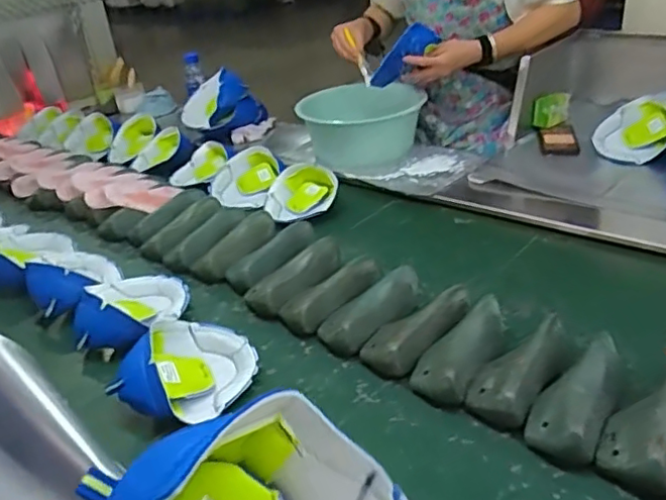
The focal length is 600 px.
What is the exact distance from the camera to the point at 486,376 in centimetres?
75.9

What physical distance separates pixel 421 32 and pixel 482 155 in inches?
12.62

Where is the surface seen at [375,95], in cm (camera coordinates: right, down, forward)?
(10.6, -38.0, 147.9)

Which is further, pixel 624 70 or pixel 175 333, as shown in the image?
pixel 624 70

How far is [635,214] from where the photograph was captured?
1.16m

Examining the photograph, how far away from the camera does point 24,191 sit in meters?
1.53

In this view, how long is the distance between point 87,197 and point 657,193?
1.19 m

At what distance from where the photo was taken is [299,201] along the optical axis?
50.76 inches

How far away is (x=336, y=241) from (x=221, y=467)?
32.31 inches

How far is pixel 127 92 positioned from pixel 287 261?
137.9 cm

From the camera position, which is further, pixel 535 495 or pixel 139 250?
pixel 139 250

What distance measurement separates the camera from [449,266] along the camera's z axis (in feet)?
3.49

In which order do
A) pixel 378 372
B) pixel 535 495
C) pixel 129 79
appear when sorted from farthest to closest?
pixel 129 79
pixel 378 372
pixel 535 495

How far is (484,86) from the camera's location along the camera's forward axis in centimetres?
148.7

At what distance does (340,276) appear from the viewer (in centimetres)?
94.1

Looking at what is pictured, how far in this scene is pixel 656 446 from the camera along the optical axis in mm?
617

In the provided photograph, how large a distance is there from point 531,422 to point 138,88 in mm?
1854

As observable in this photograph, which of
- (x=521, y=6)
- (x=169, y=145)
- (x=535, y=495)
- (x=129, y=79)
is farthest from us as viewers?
(x=129, y=79)

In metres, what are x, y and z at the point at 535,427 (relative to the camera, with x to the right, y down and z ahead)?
(0.231, 0.203, 0.690)

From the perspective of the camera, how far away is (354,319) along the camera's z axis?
867 millimetres

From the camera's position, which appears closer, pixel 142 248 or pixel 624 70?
pixel 142 248

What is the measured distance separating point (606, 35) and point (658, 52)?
130 millimetres

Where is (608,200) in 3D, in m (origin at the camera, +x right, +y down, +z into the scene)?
(0.544, -0.098, 1.187)
